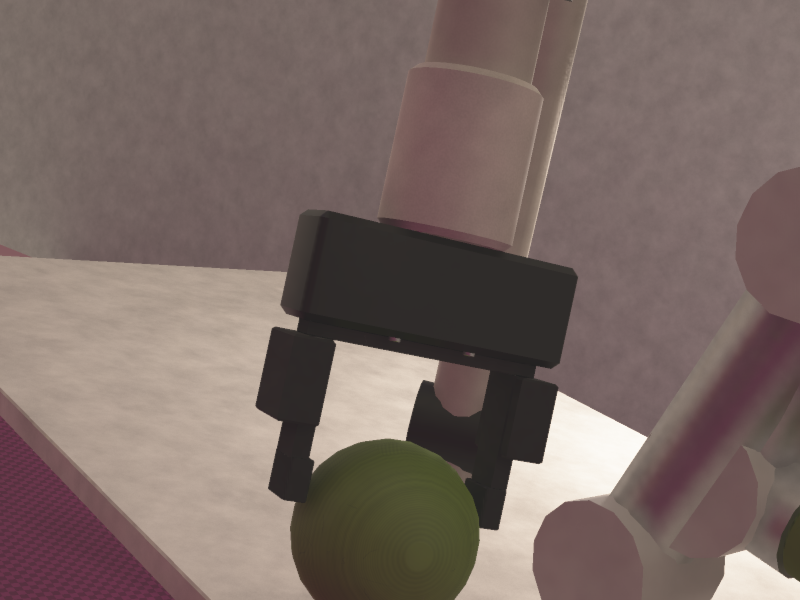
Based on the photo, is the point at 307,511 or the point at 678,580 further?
the point at 678,580

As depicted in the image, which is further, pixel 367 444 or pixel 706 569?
pixel 706 569

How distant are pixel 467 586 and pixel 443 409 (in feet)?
0.988

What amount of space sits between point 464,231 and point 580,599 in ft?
1.546

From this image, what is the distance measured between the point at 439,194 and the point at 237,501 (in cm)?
80.6

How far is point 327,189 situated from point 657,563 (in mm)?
3718

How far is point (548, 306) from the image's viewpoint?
21.78 inches

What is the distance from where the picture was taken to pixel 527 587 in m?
1.219

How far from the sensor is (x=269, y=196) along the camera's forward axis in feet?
15.368

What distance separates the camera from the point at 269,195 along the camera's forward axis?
4.684 m

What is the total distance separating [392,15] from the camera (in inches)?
171.30

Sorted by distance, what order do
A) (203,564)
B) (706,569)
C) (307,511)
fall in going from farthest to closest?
1. (203,564)
2. (706,569)
3. (307,511)

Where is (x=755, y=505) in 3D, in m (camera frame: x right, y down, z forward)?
(0.230, 0.133, 0.853)

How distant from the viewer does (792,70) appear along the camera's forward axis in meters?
3.651

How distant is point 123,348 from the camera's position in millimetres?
1681

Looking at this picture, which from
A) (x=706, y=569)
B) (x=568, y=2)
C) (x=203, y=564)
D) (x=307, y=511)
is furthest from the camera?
(x=203, y=564)

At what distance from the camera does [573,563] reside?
0.922m

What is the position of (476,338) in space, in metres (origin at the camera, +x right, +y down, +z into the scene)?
(0.032, 0.016, 0.542)

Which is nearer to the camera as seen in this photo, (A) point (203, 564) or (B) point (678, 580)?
(B) point (678, 580)

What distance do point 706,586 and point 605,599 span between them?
8.9 cm

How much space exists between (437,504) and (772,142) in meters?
3.380

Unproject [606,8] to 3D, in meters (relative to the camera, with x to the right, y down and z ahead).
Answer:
(0.618, -0.872, 3.938)

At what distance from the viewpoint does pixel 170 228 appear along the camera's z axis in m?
4.952
